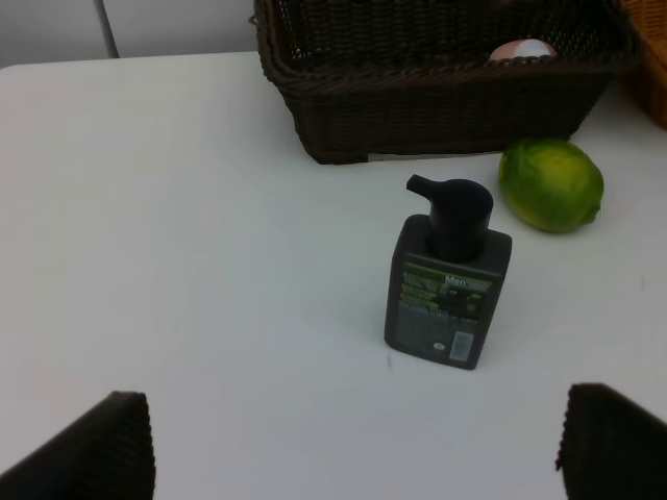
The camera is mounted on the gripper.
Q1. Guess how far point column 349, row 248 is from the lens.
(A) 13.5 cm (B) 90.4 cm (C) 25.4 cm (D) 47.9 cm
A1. (D) 47.9 cm

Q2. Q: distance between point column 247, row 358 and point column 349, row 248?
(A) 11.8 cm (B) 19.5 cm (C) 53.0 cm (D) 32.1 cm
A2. (A) 11.8 cm

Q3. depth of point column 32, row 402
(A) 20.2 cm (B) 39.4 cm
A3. (B) 39.4 cm

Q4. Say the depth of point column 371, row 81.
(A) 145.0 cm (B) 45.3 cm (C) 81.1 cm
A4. (B) 45.3 cm

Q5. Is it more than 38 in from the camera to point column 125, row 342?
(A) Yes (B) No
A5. (B) No

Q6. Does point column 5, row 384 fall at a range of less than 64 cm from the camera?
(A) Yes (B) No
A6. (A) Yes

